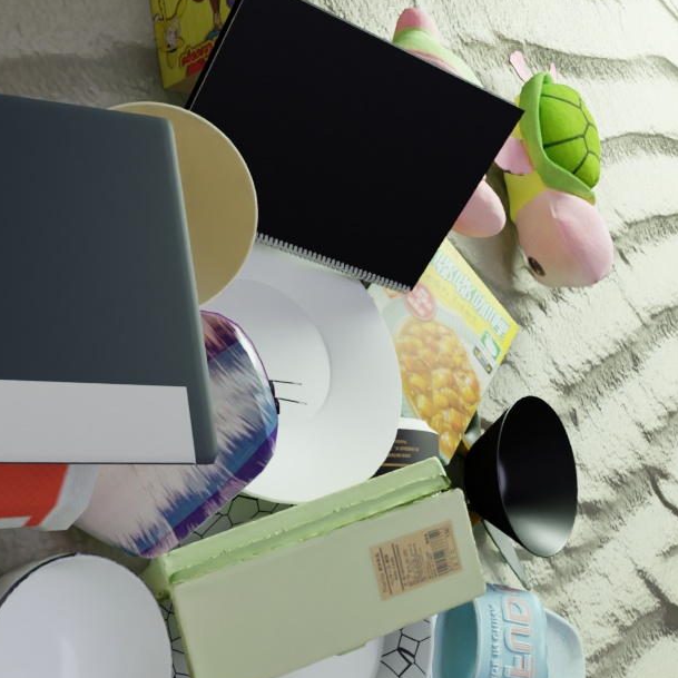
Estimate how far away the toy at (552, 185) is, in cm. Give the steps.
Edges: (521, 52), (550, 286)
Physical size ≈ 21.7 cm
Size in pixels = √((550 - 521)² + (286 - 52)²) = 236 px
Focal length ≈ 1020 px
Distance = focal length × physical size / size in pixels = 1020 × 21.7 / 236 = 93.8 cm
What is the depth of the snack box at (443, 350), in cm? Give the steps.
Edges: (372, 286), (475, 415)
Physical size ≈ 12.7 cm
Size in pixels = √((475 - 372)² + (415 - 286)²) = 165 px
Distance = focal length × physical size / size in pixels = 1020 × 12.7 / 165 = 78.5 cm
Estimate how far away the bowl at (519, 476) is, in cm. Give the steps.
Edges: (537, 397), (538, 556)
Physical size ≈ 12.5 cm
Size in pixels = √((538 - 537)² + (556 - 397)²) = 159 px
Distance = focal length × physical size / size in pixels = 1020 × 12.5 / 159 = 80.2 cm
